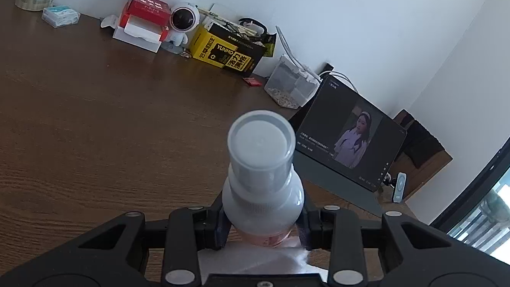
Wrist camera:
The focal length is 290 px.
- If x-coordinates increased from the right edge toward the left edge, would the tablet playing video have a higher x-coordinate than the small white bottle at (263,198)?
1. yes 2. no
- 2.
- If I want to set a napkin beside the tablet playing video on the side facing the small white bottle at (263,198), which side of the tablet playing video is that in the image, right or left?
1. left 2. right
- 1.
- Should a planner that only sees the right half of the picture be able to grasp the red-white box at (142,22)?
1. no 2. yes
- 1.
